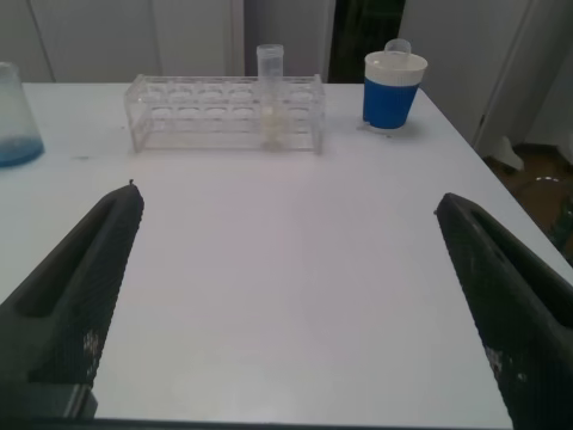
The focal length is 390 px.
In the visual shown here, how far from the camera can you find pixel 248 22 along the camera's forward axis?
124.2 cm

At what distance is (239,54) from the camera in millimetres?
1099

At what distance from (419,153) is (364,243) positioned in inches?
7.63

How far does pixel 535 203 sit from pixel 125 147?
5.338 feet

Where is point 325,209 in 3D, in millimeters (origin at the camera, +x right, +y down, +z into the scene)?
(39, -5, 405)

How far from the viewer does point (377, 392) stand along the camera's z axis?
25.8 centimetres

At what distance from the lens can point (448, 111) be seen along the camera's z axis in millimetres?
1637

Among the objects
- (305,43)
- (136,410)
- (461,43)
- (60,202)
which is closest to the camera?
(136,410)

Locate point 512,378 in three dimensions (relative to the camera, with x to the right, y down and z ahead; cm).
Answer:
(4.9, 3.5, 8.6)

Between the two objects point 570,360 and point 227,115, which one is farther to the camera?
point 227,115

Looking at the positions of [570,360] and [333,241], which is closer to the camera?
[570,360]

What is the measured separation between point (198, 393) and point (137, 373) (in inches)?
1.80

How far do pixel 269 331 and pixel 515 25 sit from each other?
1.567 metres

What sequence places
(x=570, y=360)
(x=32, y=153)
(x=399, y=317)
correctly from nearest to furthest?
1. (x=570, y=360)
2. (x=399, y=317)
3. (x=32, y=153)

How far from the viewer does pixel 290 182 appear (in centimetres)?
44.0

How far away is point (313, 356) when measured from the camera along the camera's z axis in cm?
27.6

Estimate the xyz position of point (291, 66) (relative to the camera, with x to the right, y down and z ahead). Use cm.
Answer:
(1.6, -48.4, 127.2)

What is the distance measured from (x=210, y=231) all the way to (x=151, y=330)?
11.7 cm

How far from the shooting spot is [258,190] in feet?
1.396

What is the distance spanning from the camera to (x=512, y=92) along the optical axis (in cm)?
160.6

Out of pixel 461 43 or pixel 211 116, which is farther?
pixel 461 43

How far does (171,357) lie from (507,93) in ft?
5.659

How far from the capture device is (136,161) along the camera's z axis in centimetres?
46.4
